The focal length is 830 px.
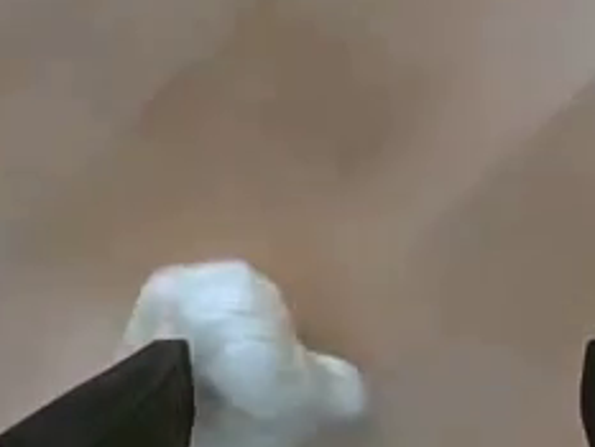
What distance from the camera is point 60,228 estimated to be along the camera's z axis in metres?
0.130

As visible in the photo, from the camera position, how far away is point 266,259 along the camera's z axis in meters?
0.131

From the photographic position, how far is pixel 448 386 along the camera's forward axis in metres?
0.136

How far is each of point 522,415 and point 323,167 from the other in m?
0.054

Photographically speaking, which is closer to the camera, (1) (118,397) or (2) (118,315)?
(1) (118,397)

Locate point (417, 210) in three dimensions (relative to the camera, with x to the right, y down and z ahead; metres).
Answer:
(0.019, -0.002, 0.130)

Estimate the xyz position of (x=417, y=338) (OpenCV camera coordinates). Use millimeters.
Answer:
(20, 19, 134)

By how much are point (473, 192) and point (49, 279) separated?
68 mm

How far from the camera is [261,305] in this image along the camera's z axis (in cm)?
12.4

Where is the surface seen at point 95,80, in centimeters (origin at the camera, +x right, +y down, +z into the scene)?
(-3.0, -2.1, 12.5)

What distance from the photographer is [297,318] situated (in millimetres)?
133

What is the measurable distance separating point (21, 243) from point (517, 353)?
8.1cm

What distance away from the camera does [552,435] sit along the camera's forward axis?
0.452 ft

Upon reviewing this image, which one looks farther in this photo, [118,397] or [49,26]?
[49,26]

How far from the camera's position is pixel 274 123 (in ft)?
0.416

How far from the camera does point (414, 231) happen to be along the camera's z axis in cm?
13.0

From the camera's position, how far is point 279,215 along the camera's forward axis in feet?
0.425

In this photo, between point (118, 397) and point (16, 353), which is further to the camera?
point (16, 353)

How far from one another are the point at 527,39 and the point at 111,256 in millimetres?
72

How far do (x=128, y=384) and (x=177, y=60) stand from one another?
0.054 m
